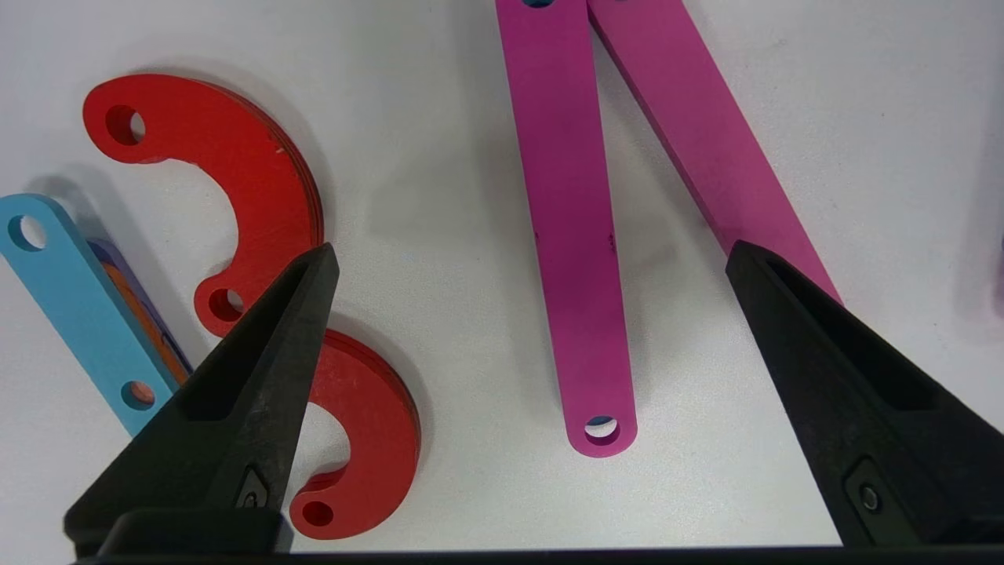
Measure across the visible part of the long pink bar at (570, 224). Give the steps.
Actual span ≈ 1.9 cm
Edges: (534, 231), (611, 218)
Apparent span = sqrt((611 - 534)^2 + (231 - 218)^2) = 78 px
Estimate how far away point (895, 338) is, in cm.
14.0
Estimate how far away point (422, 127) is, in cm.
12.9
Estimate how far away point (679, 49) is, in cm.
11.6
